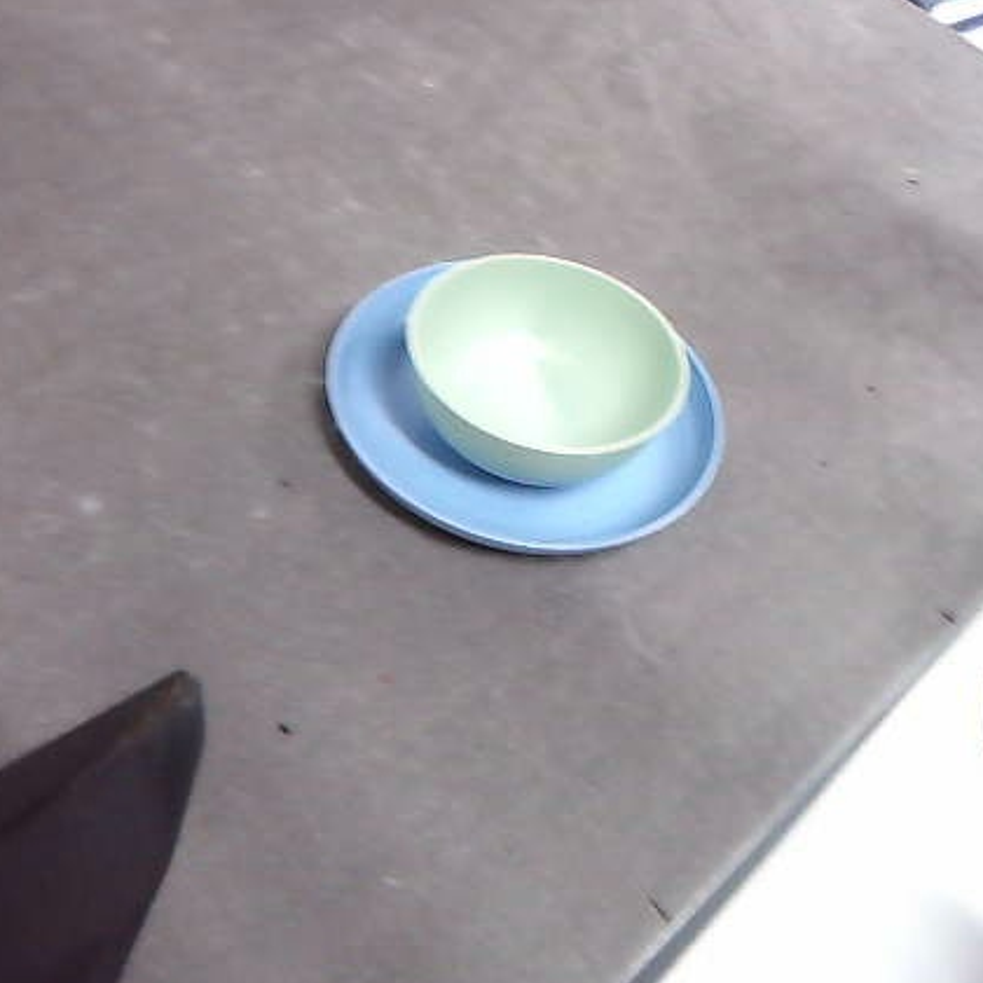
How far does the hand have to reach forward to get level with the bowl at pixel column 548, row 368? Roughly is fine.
Around 44 cm to go.
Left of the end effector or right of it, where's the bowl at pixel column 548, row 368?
Left, judging by the image.
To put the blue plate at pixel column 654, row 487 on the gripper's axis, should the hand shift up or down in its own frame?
The gripper should go down.
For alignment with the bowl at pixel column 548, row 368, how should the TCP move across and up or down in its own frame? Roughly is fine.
It's 3 cm to the left and 9 cm down.
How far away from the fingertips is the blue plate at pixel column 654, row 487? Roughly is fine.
41 cm, roughly.
